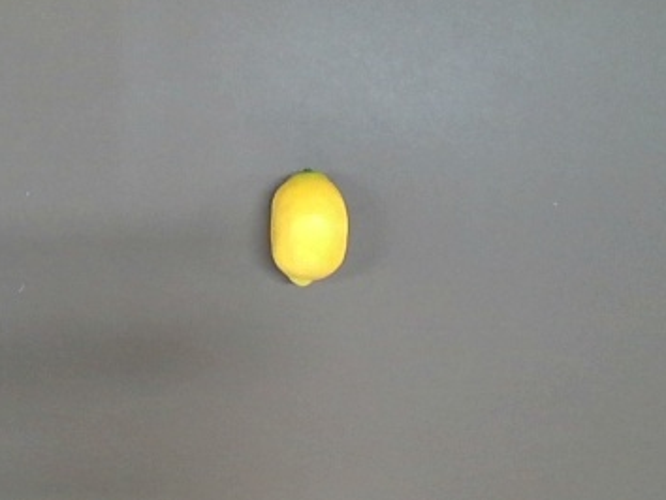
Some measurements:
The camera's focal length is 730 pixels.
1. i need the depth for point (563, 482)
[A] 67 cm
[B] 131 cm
[A]
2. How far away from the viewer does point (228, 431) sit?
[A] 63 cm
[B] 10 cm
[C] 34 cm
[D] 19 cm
[A]
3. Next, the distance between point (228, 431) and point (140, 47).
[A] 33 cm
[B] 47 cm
[A]
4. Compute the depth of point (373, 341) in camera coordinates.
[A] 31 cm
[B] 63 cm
[B]
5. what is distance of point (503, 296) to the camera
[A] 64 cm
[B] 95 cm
[A]
